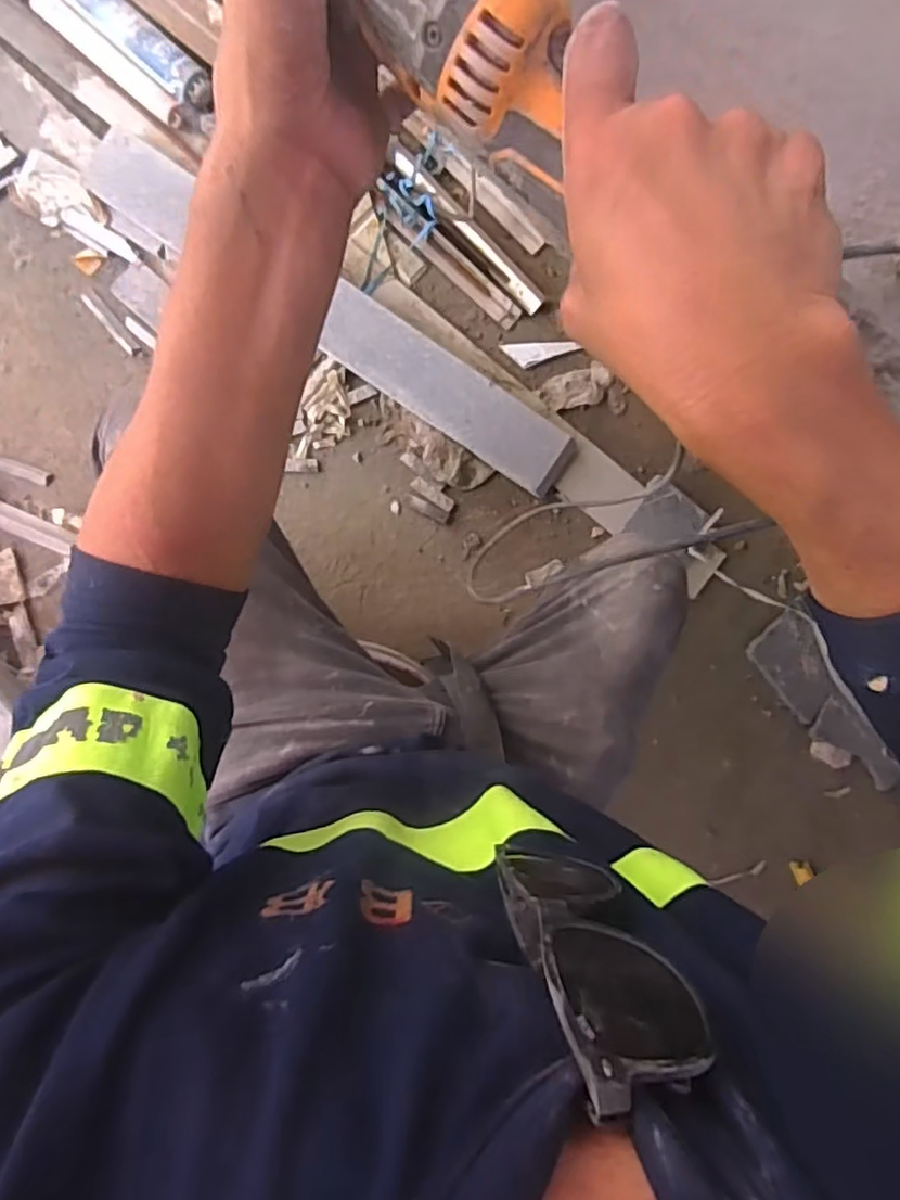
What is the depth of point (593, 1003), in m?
0.221
